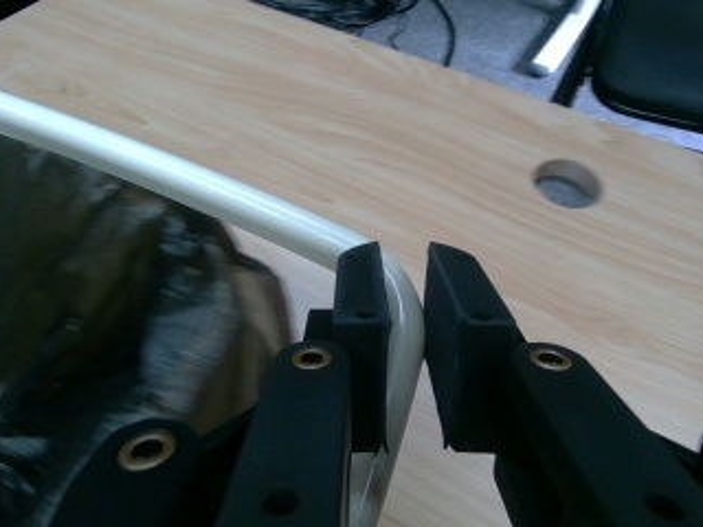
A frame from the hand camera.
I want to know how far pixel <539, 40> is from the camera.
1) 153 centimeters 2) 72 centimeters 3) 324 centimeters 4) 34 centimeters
1

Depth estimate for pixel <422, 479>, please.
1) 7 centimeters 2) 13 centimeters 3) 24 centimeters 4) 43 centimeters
3

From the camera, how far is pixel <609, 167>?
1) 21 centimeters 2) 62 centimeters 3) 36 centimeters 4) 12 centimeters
3

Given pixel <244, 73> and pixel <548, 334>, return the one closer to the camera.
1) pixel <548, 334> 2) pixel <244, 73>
1

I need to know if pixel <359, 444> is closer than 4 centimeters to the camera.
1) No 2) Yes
1

